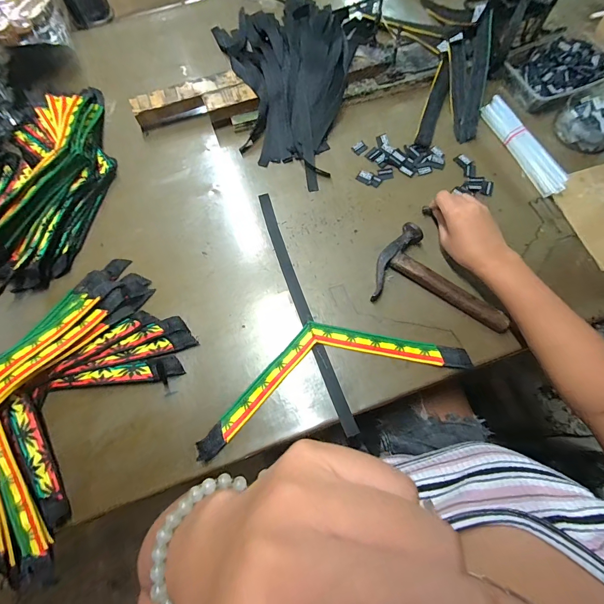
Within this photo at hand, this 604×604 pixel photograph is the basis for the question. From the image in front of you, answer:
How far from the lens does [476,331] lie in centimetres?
45.1

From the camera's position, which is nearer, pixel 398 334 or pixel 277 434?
pixel 277 434

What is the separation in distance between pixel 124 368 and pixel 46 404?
102 mm

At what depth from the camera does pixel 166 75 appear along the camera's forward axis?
659 mm

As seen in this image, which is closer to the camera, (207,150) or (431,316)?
(431,316)

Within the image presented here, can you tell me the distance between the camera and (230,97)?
545mm

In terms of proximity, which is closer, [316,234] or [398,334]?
[398,334]

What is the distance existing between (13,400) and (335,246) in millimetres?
459

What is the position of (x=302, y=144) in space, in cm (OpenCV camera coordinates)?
(0.0, -25.5, 53.7)

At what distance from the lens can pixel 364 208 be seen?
513 mm

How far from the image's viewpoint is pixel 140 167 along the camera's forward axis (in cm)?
55.0

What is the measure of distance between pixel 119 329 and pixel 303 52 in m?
0.514

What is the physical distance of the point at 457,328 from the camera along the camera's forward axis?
44.9 centimetres

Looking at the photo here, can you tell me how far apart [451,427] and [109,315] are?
54.6 cm

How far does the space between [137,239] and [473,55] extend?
0.633 metres

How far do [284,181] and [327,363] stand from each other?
0.298 metres

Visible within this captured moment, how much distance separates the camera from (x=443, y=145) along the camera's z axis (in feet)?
1.817

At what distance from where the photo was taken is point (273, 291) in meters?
0.471

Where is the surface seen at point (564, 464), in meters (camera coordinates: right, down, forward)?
(0.620, 0.384, 0.785)

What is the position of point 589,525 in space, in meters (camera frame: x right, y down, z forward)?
(0.183, 0.142, 0.212)

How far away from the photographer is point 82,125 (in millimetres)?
526
